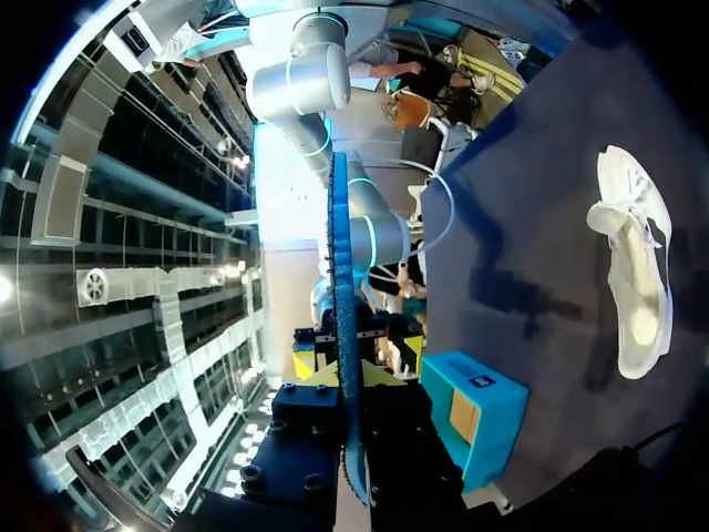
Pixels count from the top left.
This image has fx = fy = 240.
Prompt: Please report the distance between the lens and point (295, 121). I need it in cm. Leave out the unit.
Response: 37.2

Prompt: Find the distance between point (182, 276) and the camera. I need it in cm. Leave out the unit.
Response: 390.6

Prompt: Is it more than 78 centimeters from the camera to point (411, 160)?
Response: Yes.

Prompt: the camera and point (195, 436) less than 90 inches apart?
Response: No.

